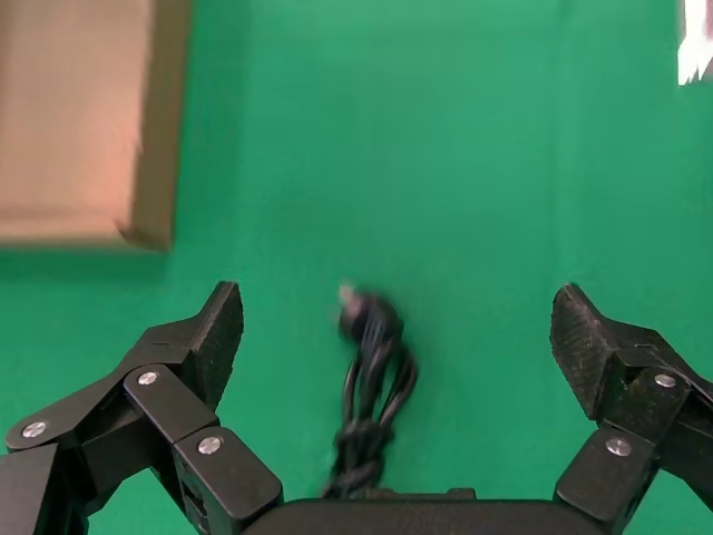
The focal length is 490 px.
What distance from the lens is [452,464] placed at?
0.963 feet

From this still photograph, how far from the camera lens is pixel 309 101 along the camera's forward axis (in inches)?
13.12

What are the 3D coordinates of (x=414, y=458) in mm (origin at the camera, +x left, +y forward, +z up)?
(-36, 297, -118)

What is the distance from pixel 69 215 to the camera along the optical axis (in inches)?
13.76

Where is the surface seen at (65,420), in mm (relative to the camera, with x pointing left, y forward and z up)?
(57, 95, -30)

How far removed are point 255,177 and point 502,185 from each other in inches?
6.46

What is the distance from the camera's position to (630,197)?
295 mm

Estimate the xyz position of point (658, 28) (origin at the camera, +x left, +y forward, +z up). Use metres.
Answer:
(-0.192, 0.303, 0.152)

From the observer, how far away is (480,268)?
1.001 ft

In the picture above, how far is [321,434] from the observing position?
1.006 feet

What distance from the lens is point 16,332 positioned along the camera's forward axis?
1.141 ft

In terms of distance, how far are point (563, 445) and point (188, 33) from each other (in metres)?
0.37

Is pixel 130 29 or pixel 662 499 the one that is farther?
pixel 130 29

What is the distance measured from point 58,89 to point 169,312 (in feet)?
0.62

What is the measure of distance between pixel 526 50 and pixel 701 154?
126 millimetres

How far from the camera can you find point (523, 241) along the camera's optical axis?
0.993 feet

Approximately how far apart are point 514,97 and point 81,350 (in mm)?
339

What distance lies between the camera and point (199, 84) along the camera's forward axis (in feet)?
1.13

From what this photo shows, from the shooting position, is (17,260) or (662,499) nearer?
(662,499)

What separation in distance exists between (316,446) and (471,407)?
10.0 cm

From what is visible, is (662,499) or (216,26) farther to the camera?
(216,26)
